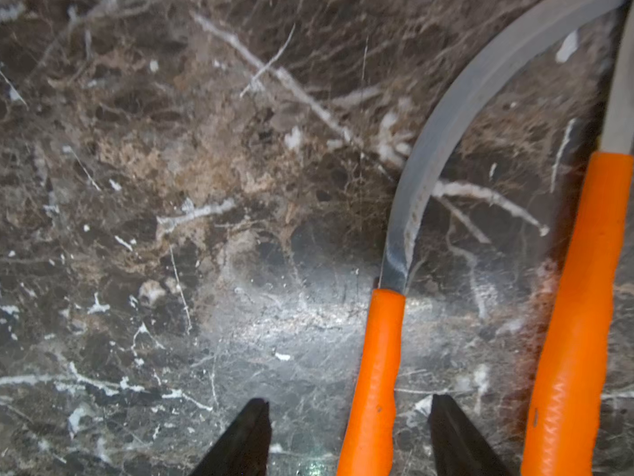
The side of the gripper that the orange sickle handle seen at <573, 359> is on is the right.
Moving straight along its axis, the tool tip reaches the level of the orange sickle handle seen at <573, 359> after 3.1 cm.
